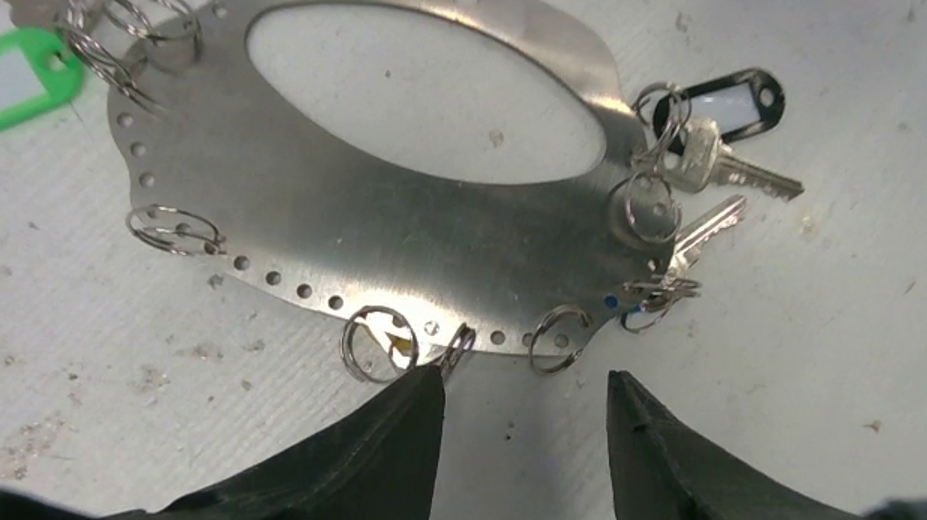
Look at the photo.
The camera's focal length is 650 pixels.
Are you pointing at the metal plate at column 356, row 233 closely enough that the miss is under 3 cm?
no
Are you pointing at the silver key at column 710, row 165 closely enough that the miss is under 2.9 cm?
no
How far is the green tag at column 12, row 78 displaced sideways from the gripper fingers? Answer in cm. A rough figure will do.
15 cm to the left, roughly.
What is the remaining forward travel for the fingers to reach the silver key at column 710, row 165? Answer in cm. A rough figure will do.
9 cm.
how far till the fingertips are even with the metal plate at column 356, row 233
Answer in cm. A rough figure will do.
Approximately 6 cm.
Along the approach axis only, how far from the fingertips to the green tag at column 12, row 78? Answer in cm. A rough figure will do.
Looks like 8 cm.
